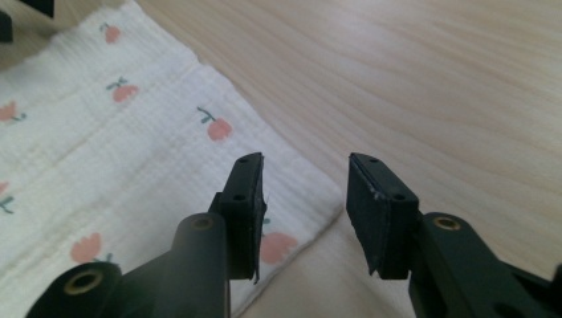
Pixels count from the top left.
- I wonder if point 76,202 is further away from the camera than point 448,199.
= yes
